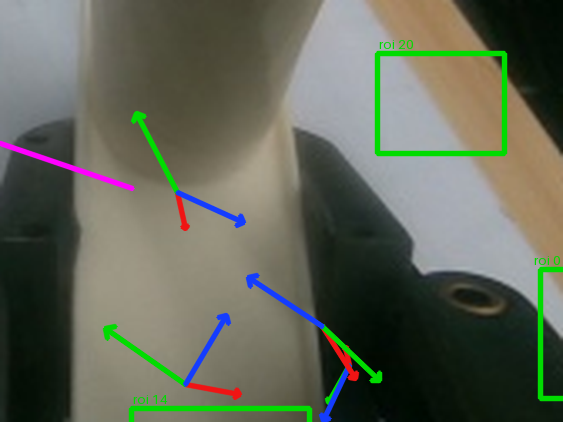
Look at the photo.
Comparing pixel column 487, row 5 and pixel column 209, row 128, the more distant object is pixel column 487, row 5.
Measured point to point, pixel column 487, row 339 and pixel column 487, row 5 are 1.715 m apart.
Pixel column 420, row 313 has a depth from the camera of 0.078 m.
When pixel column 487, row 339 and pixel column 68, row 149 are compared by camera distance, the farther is pixel column 68, row 149.
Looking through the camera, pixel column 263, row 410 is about 0.080 m away.
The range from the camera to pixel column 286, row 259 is 0.091 m.
